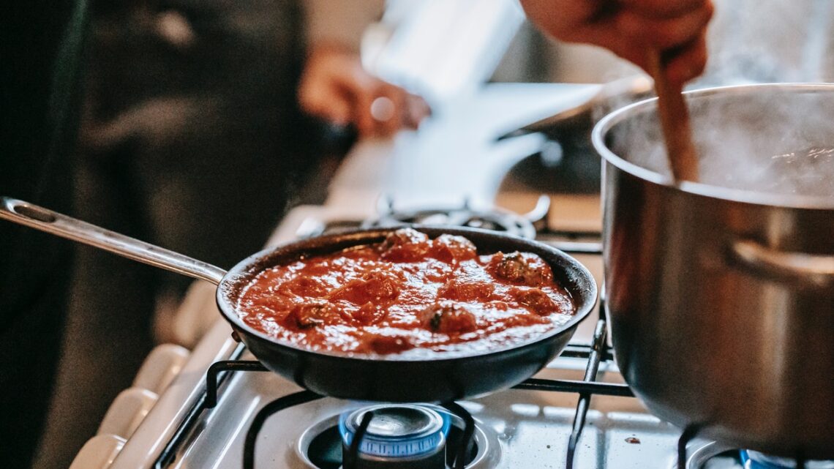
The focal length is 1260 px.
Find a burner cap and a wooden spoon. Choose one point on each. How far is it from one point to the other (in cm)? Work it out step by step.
Burner cap: at (397, 431), depth ~ 79.3 cm
Wooden spoon: at (674, 122), depth ~ 76.6 cm
Gap across the image ~ 25.5 cm
Depth gap = 79.3 - 76.6 = 2.7 cm
Total distance = sqrt(gap across the image**2 + depth gap**2) = sqrt(25.5**2 + 2.7**2) = 25.6 cm
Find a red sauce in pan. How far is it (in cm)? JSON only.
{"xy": [407, 298], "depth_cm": 84.1}
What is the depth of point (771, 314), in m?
0.674
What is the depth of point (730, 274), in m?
0.679
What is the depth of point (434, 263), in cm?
89.2
